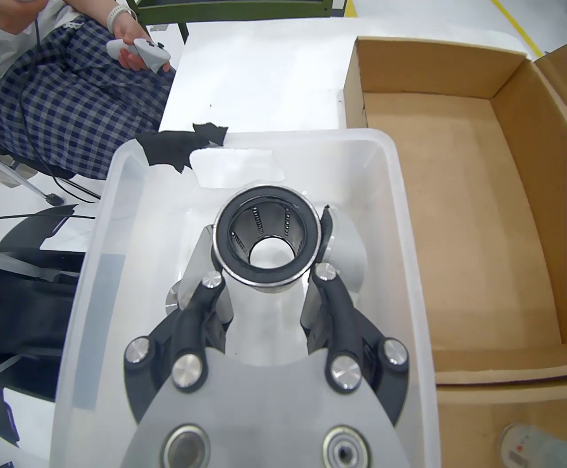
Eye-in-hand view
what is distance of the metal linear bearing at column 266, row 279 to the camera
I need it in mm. 97 mm
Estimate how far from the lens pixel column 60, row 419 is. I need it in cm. 9.7 cm
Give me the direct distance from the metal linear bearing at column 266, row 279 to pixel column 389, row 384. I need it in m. 0.059 m
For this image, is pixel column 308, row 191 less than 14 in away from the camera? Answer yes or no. yes
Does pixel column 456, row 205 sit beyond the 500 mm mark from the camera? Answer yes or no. no
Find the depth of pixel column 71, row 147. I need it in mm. 402 mm
